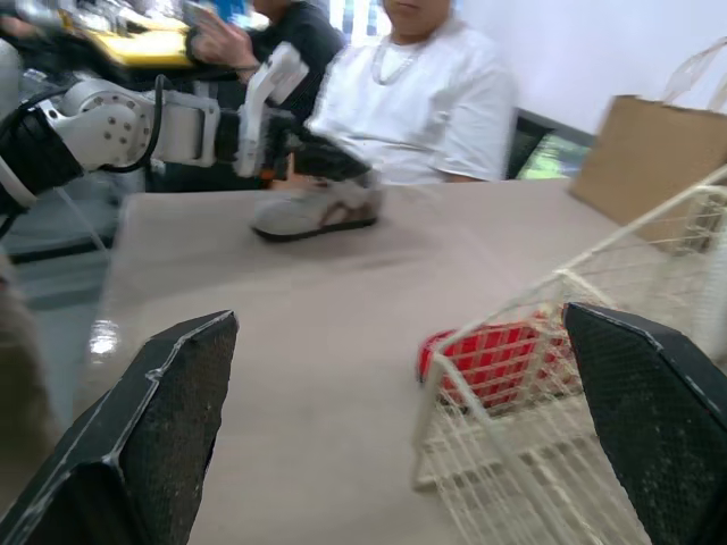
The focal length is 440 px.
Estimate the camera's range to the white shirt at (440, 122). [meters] Roughly 0.845 meters
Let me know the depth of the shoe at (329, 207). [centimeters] Roughly 47.9 centimeters
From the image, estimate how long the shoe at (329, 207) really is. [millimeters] Roughly 146 millimeters
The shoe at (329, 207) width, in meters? Roughly 0.051 meters
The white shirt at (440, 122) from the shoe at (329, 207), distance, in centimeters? Roughly 46.5 centimeters
